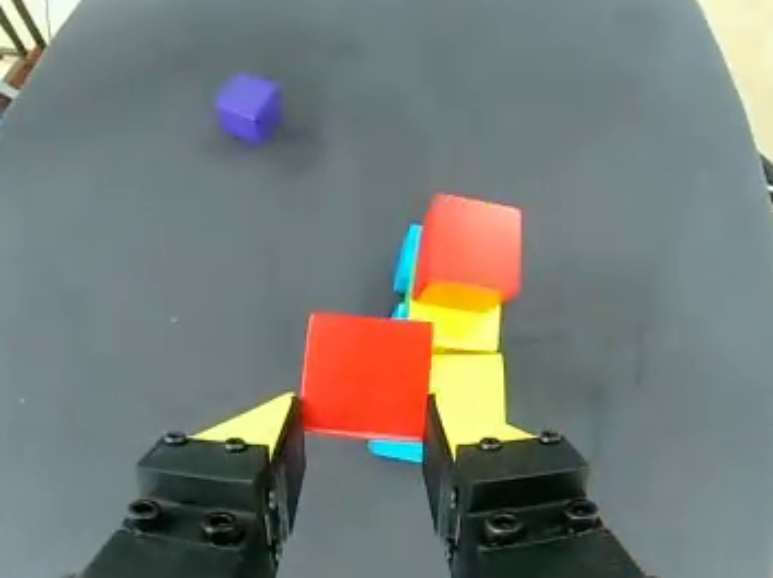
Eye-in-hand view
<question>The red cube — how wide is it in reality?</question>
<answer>3.0 cm</answer>
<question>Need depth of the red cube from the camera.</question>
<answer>10.7 cm</answer>
